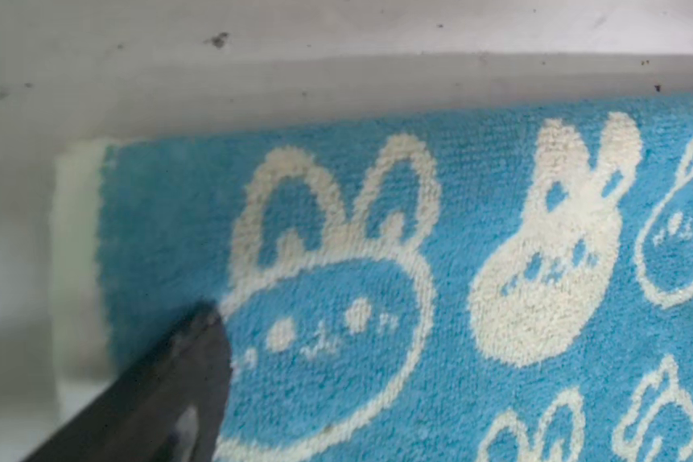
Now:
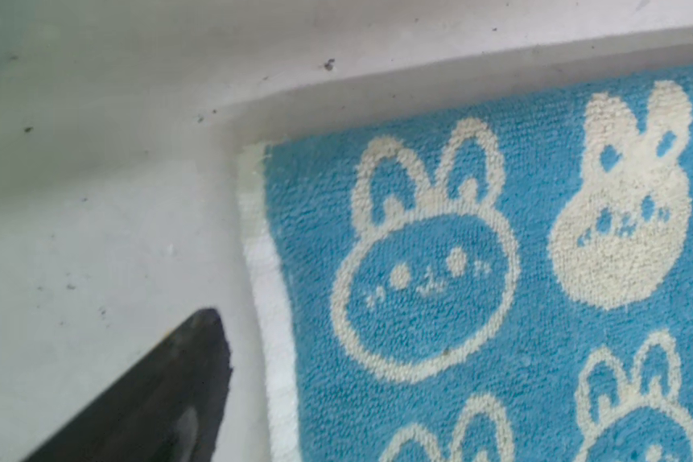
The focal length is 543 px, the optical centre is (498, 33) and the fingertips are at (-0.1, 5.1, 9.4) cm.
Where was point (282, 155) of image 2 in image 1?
[133, 163]
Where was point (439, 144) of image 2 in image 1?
[362, 165]
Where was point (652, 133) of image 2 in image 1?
[601, 171]
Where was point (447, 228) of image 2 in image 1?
[354, 276]
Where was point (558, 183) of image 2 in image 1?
[496, 224]
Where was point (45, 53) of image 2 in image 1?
out of view
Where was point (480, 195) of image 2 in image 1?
[405, 235]
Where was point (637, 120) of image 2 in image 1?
[589, 154]
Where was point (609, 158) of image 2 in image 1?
[555, 196]
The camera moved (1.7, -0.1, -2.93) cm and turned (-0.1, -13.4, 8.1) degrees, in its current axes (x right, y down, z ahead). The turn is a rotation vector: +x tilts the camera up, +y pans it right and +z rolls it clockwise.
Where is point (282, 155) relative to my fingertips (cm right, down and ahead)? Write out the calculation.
In image 1: (133, 163)
Lens distortion: small
With the camera's turn undone = (133, 163) rotated by (0.1, 13.4, -8.1) degrees = (313, 184)
Parallax in x = 313 - 282 = 31 px
Pixels from centre = 313 - 498 = -185 px
Depth = (focal length · move right - pixels from centre · move ahead) / parallax = (543 · 1.7 - (-185) · (-2.93)) / 31 = (923.1 - 542.05) / 31 = 381.05 / 31 = 12.3 cm
Right of the camera ≈ -4.9 cm
Down from the camera ≈ 2.6 cm
From the fingertips = (right, down, depth) - fingertips = (-4.9, 2.6, 12.3) - (-0.1, 5.1, 9.4) = (-4.8, -2.5, 2.9) cm
Between the fingers? no
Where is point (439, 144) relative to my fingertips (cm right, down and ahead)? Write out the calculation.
In image 1: (362, 165)
Lens distortion: small
With the camera's turn undone = (362, 165) rotated by (0.1, 13.4, -8.1) degrees = (511, 169)
Parallax in x = 511 - 439 = 72 px
Pixels from centre = 511 - 498 = 13 px
Depth = (focal length · move right - pixels from centre · move ahead) / parallax = (543 · 1.7 - 13 · (-2.93)) / 72 = (923.1 - (-38.09)) / 72 = 961.19 / 72 = 13.3 cm
Right of the camera ≈ -1.5 cm
Down from the camera ≈ 2.5 cm
From the fingertips = (right, down, depth) - fingertips = (-1.5, 2.5, 13.3) - (-0.1, 5.1, 9.4) = (-1.4, -2.6, 3.9) cm
Between the fingers? no
